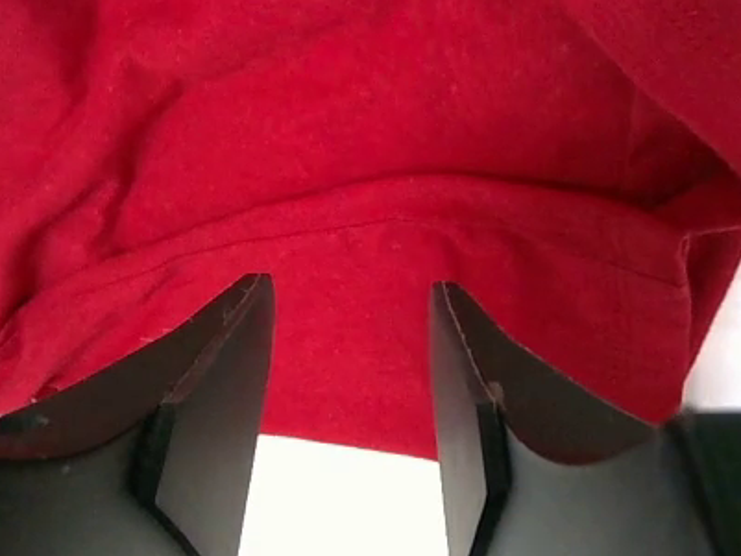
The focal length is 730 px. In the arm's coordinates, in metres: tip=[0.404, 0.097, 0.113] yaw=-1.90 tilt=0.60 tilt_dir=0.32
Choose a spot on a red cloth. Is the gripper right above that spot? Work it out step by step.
Red cloth: pixel (146, 32)
Spot straight below the gripper: (476, 154)
Offset right in the image ≈ -0.118 m
Offset up in the image ≈ 0.032 m
Image right, in the arm's axes = (cos(yaw), sin(yaw)) = (cos(-1.90), sin(-1.90)) = (-0.323, -0.946)
Image up, in the arm's axes = (-sin(yaw), cos(yaw)) = (0.946, -0.323)
Move = offset right × image right + offset up × image up = -0.118 × (-0.323, -0.946) + 0.032 × (0.946, -0.323) = (0.068, 0.101) m
New position = tip + move = (0.404, 0.097) + (0.068, 0.101) = (0.472, 0.198) m
Distance to move = √(0.068² + 0.101²) = 0.122 m
Lined up (within 0.02 m)? 0.122 ≥ 0.02, so no
